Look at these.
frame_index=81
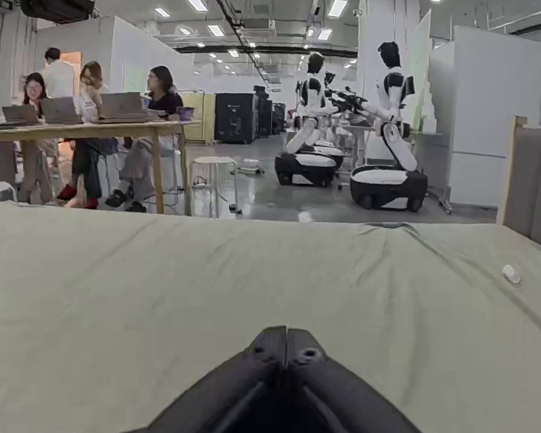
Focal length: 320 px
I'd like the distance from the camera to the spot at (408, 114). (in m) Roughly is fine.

3.1

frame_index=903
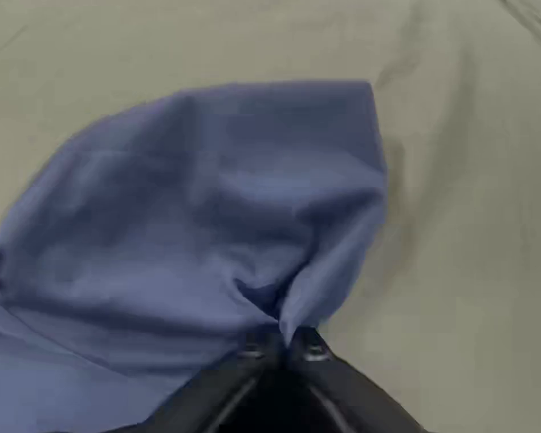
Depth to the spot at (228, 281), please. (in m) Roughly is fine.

0.1

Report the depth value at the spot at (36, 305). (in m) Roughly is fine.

0.1

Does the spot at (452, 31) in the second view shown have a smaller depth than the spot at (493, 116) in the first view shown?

Yes

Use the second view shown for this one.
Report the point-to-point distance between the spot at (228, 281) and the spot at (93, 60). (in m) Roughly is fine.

0.2

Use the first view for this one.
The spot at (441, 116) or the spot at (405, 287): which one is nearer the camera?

spot at (405, 287)

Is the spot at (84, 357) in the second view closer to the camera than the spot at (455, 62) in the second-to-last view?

Yes

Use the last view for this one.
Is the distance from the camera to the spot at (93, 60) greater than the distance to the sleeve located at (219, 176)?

Yes

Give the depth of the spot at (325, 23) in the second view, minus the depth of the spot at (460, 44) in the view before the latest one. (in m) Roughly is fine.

-2.1

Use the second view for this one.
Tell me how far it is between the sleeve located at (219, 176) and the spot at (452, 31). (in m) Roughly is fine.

0.3

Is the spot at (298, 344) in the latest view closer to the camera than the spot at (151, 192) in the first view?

Yes

